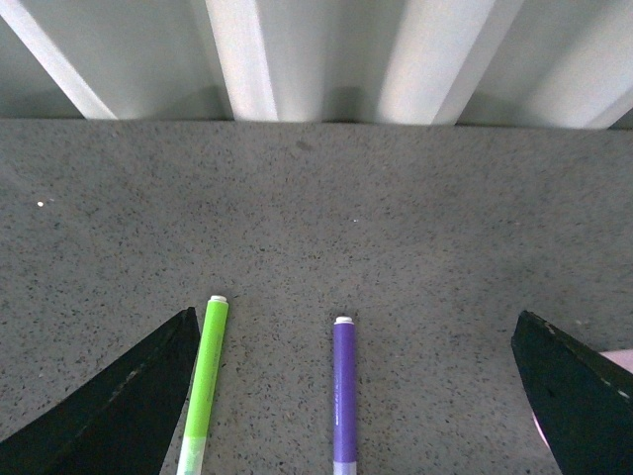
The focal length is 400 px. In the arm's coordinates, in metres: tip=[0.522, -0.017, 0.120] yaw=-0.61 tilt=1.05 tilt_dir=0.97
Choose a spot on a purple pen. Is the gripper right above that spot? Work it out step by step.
Purple pen: at (343, 388)
Spot straight below the gripper: (323, 418)
Offset right in the picture ≈ 0.014 m
Offset up in the picture ≈ 0.018 m
Picture right, in the arm's axes = (cos(yaw), sin(yaw)) = (cos(-0.61), sin(-0.61)) = (0.820, -0.573)
Picture up, in the arm's axes = (-sin(yaw), cos(yaw)) = (0.573, 0.820)
Move = offset right × picture right + offset up × picture up = 0.014 × (0.820, -0.573) + 0.018 × (0.573, 0.820) = (0.022, 0.007) m
New position = tip + move = (0.522, -0.017) + (0.022, 0.007) = (0.544, -0.010) m
Length of the move = √(0.022² + 0.007²) = 0.023 m
Lined up (within 0.02 m)? 0.023 ≥ 0.02, so no
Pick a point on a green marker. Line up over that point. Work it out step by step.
Green marker: at (205, 381)
Spot straight below the gripper: (323, 418)
Offset right in the picture ≈ -0.083 m
Offset up in the picture ≈ 0.020 m
Picture right, in the arm's axes = (cos(yaw), sin(yaw)) = (cos(-0.61), sin(-0.61)) = (0.820, -0.573)
Picture up, in the arm's axes = (-sin(yaw), cos(yaw)) = (0.573, 0.820)
Move = offset right × picture right + offset up × picture up = -0.083 × (0.820, -0.573) + 0.020 × (0.573, 0.820) = (-0.057, 0.064) m
New position = tip + move = (0.522, -0.017) + (-0.057, 0.064) = (0.465, 0.047) m
Length of the move = √((-0.057)² + 0.064²) = 0.086 m
Lined up before moving (within 0.02 m)? 0.086 ≥ 0.02, so no
